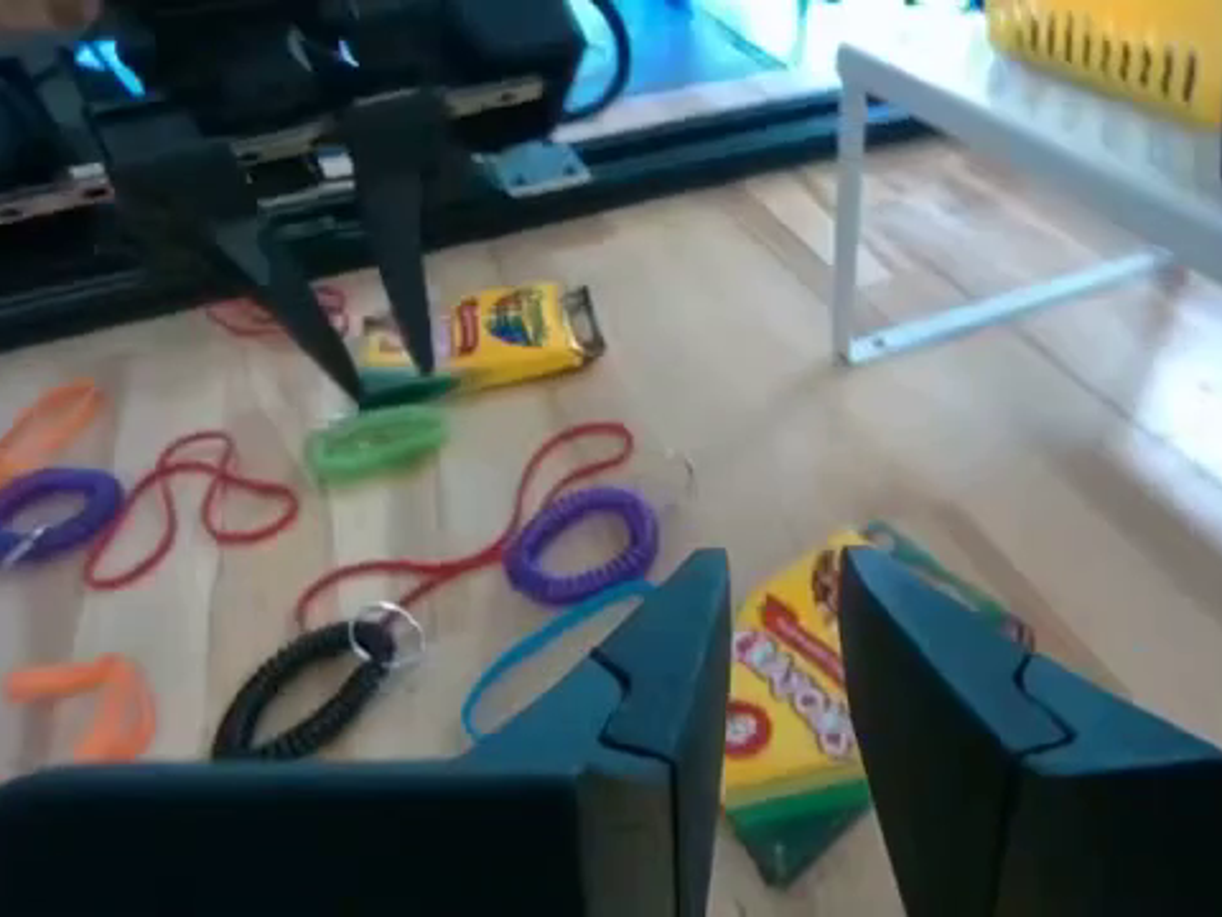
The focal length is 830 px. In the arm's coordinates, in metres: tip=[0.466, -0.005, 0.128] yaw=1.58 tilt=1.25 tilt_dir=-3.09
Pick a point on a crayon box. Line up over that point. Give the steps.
Crayon box: at (818, 701)
Where the gripper would land: below the image
Error right in the image ≈ 0.005 m
Error up in the image ≈ 0.066 m
Image right, in the arm's axes = (cos(yaw), sin(yaw)) = (cos(1.58), sin(1.58)) = (-0.009, 1.000)
Image up, in the arm's axes = (-sin(yaw), cos(yaw)) = (-1.000, -0.009)
Move = error right · image right + error up · image up = 0.005 · (-0.009, 1.000) + 0.066 · (-1.000, -0.009) = (-0.066, 0.004) m
Target = tip + move = (0.466, -0.005) + (-0.066, 0.004) = (0.400, -0.001) m
Distance to move = √((-0.066)² + 0.004²) = 0.066 m
Already lined up (within 0.02 m)? 0.066 ≥ 0.02, so no
